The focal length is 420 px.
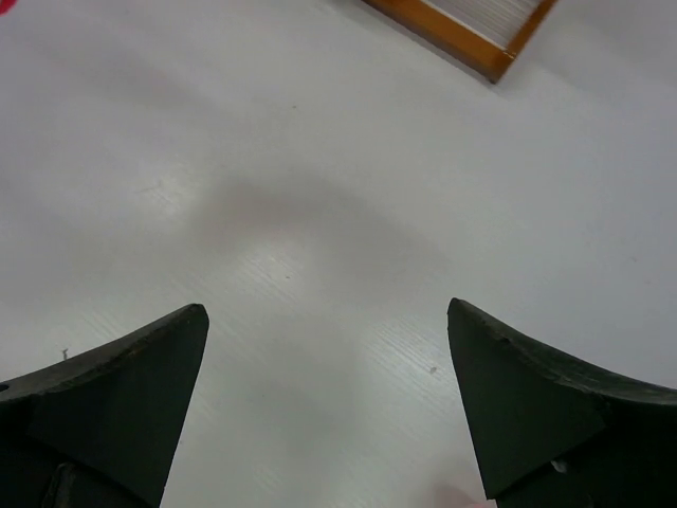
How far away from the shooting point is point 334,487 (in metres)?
0.31

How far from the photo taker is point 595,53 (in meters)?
0.40

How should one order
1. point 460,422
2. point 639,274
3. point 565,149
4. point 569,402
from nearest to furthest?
point 569,402, point 460,422, point 639,274, point 565,149

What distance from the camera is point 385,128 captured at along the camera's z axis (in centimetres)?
37.5

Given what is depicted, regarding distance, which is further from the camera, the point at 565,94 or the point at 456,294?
the point at 565,94

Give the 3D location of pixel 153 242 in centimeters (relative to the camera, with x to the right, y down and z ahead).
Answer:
(-15.7, -1.2, 34.9)

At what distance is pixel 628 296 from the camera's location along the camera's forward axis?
347 mm

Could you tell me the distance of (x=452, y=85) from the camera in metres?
0.39

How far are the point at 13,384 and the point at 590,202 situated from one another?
0.41 m

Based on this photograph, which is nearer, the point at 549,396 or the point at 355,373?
the point at 549,396

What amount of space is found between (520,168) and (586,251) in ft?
0.30

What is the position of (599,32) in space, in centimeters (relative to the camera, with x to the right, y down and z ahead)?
(25.1, -21.8, 40.1)

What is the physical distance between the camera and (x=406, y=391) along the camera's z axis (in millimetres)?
328

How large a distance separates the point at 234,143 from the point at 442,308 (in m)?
0.23

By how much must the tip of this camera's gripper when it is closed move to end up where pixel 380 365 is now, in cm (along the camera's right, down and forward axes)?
(3.7, 6.7, 18.3)

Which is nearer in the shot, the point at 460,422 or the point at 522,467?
the point at 522,467

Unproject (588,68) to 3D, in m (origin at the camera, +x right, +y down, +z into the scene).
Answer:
(0.235, -0.179, 0.392)

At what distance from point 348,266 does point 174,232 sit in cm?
15.0

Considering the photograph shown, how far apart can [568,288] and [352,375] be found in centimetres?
19.4

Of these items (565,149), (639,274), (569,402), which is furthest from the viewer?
(565,149)

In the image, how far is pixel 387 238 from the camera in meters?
0.35

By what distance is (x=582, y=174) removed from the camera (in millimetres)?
369

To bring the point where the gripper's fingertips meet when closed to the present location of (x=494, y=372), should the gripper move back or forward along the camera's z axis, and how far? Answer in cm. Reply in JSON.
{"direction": "back", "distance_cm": 4.6}

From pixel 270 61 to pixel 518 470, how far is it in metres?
0.39

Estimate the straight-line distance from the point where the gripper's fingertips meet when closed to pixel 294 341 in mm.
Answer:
194

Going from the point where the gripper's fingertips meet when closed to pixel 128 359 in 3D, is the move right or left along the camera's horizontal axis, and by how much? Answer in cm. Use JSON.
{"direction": "left", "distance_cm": 4.3}

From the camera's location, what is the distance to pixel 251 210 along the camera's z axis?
35.7 cm
